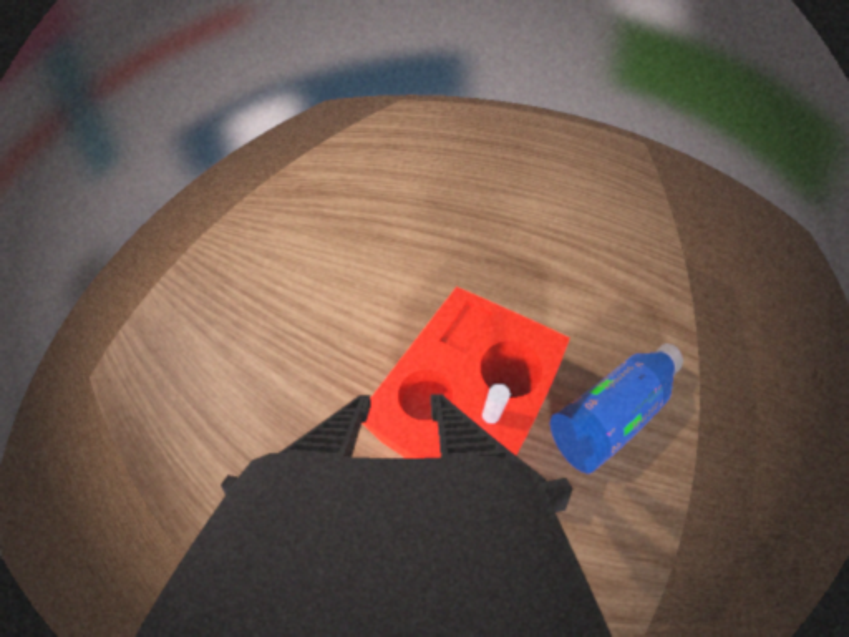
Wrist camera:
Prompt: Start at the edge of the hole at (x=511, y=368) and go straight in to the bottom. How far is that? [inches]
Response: 2.7in

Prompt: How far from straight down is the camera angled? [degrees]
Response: 36°

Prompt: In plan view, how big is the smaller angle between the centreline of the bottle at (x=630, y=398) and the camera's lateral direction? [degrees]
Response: 26°

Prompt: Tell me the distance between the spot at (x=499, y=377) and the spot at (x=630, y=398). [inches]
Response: 4.3in

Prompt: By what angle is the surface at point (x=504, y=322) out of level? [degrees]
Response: 0°

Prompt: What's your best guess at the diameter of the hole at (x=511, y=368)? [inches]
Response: 1.6in

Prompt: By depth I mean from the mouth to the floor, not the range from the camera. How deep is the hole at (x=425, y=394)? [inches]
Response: 0.7in

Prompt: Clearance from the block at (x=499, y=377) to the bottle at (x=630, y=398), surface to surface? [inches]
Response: 0.6in

